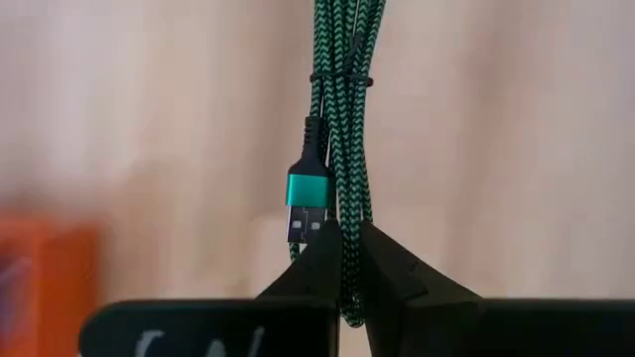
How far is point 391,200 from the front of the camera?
208 millimetres

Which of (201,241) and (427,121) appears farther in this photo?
(201,241)

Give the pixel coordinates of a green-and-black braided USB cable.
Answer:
[342, 119]

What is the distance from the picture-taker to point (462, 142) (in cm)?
20.0

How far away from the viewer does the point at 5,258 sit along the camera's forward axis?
0.194 meters

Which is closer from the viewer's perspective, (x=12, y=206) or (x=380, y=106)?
(x=380, y=106)

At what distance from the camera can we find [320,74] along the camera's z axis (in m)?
0.102

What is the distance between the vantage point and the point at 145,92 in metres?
0.217

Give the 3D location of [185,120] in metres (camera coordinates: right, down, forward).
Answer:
(-0.091, -0.041, 0.216)

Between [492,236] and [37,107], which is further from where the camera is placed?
[37,107]

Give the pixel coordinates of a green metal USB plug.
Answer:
(308, 198)

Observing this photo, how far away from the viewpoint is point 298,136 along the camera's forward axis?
0.210 m

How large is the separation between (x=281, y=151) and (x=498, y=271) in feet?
0.527

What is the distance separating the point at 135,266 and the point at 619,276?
32.2cm

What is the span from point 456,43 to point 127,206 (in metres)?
0.245

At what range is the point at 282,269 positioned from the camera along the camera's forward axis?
8.66 inches

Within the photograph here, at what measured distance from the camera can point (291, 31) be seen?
20.4 centimetres

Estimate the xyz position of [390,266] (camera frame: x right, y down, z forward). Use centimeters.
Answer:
(1.6, 1.9, 7.2)

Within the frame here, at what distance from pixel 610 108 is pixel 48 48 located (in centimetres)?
36.7
